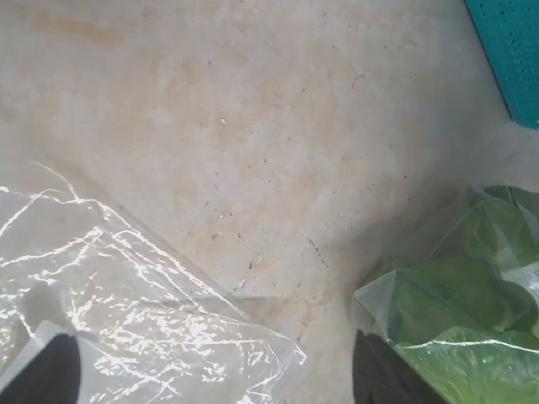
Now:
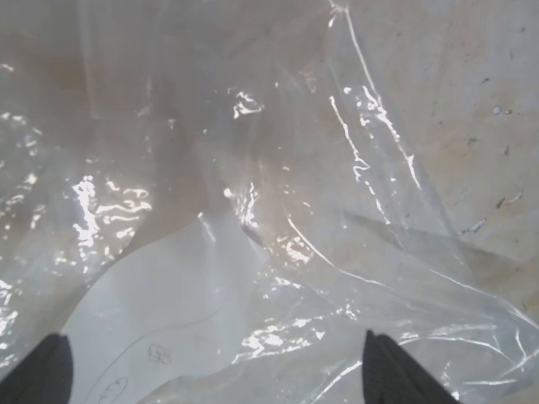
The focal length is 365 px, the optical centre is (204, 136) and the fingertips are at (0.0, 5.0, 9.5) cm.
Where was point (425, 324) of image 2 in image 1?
[226, 356]
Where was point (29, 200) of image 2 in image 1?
out of view
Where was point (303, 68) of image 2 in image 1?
[87, 234]
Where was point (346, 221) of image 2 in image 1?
[149, 307]
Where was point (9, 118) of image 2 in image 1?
out of view
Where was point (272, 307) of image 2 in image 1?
[116, 379]
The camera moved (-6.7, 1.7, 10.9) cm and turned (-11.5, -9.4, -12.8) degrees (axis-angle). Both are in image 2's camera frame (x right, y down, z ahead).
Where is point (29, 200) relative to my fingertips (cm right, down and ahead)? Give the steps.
Match in image 1: out of view, so can't triangulate
Depth ≈ 11.0 cm
Right of the camera = (x - centre x) × depth / focal length = (29 - 204) × 11.0 / 365 = -5.3 cm
Down from the camera = (y - centre y) × depth / focal length = (200 - 136) × 11.0 / 365 = 1.9 cm
From the fingertips = (right, down, depth) - fingertips = (-5.3, 1.9, 11.0) - (0.0, 5.0, 9.5) = (-5.3, -3.1, 1.5) cm
If I closed now, would that point be between the fingertips? no
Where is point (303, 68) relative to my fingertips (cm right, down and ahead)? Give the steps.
Match in image 1: (87, 234)
Lens distortion: small
Without the rotation = (87, 234) rotated by (11.5, 9.4, 12.8) degrees = (143, 137)
Shift in x = 143 - 303 = -160 px
Pixels from centre = 143 - 204 = -61 px
Depth = (focal length × move right - pixels from centre × move ahead) / shift = (365 × (-6.7) - (-61) × 10.9) / (-160) = (-2445.5 - (-664.9)) / (-160) = -1780.6 / (-160) = 11.1 cm
Right of the camera = (x - centre x) × depth / focal length = (303 - 204) × 11.1 / 365 = 3.0 cm
Down from the camera = (y - centre y) × depth / focal length = (68 - 136) × 11.1 / 365 = -2.1 cm
From the fingertips = (right, down, depth) - fingertips = (3.0, -2.1, 11.1) - (0.0, 5.0, 9.5) = (3.0, -7.1, 1.6) cm
If I closed now, would that point be between the fingertips? no
